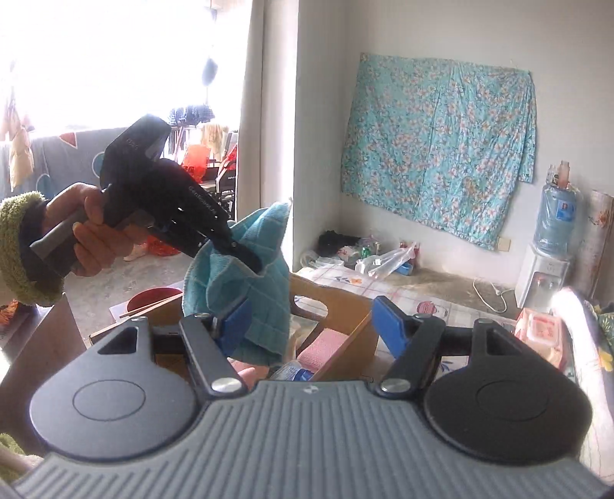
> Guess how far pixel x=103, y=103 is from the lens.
Somewhere near 183.9 cm.
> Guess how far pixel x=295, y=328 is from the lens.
Somewhere near 53.1 cm.
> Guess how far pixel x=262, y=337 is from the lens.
Somewhere near 28.3 cm.
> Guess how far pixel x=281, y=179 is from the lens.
Somewhere near 182.3 cm.
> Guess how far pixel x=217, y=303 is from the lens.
Somewhere near 24.2 cm.
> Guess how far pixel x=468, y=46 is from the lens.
Somewhere near 141.6 cm.
